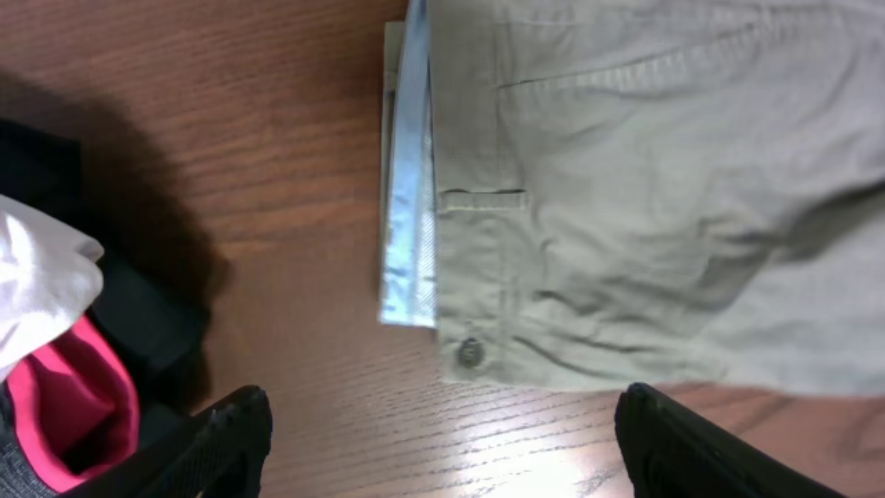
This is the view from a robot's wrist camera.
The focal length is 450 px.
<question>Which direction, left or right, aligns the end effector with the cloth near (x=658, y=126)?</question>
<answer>right</answer>
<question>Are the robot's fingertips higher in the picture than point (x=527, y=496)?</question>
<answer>yes</answer>
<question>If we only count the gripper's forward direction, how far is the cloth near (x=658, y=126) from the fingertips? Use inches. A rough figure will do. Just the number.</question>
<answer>8</answer>
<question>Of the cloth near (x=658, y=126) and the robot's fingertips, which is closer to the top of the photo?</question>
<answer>the cloth near (x=658, y=126)</answer>
